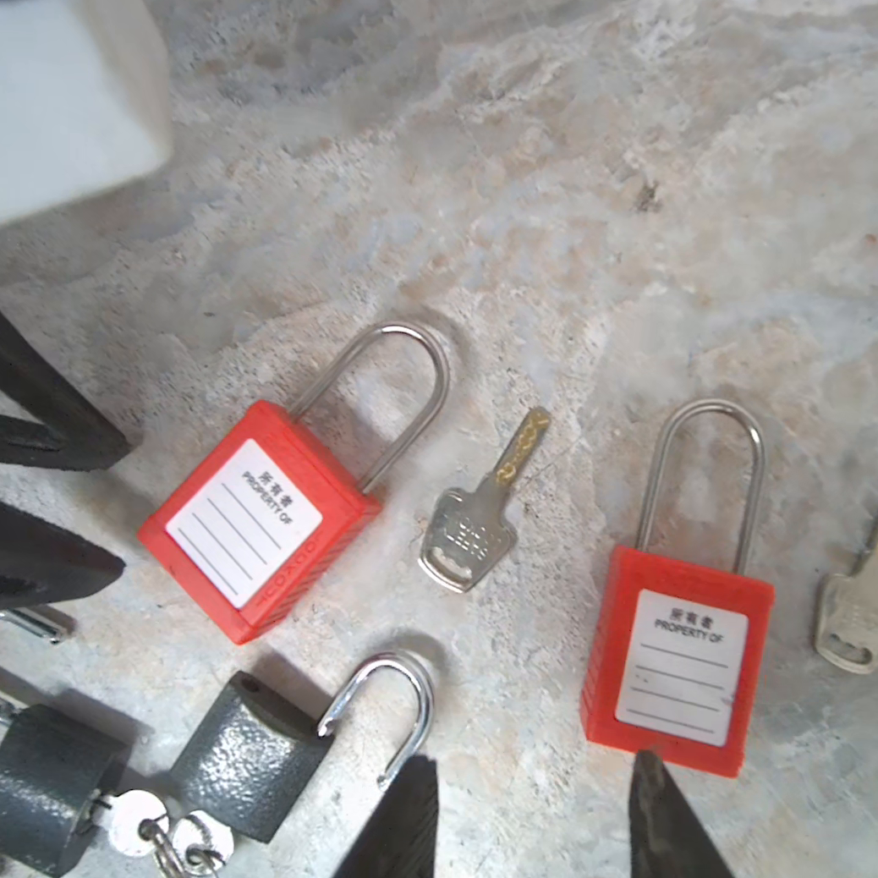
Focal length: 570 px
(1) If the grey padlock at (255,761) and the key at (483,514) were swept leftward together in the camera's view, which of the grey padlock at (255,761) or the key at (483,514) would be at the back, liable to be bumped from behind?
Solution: The key.
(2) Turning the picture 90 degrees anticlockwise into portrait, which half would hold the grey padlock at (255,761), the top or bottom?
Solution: Bottom.
